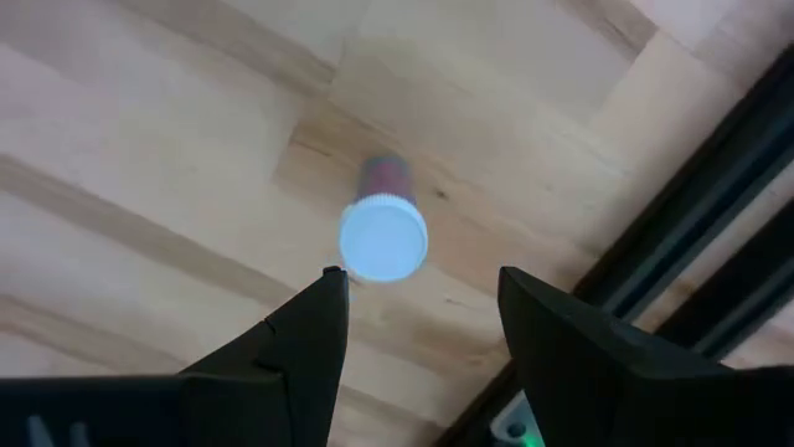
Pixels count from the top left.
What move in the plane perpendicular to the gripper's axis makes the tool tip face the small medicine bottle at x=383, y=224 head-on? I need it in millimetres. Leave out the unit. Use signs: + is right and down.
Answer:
-14, -11
